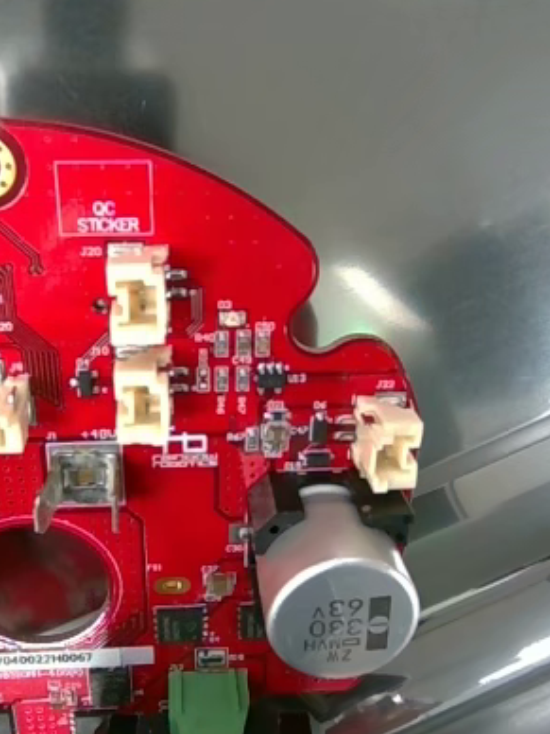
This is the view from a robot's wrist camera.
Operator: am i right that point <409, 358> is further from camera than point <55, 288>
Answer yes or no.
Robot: yes
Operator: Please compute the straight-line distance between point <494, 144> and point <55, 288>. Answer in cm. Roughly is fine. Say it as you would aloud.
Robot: six centimetres
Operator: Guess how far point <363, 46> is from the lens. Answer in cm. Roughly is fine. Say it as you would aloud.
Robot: ten centimetres
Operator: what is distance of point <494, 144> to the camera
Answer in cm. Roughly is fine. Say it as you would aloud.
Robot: ten centimetres
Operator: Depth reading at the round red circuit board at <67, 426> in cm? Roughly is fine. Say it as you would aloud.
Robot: nine centimetres
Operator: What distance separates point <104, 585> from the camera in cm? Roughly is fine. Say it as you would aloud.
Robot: ten centimetres
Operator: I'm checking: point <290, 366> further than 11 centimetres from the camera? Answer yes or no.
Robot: no
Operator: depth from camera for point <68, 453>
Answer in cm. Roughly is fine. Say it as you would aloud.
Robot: nine centimetres
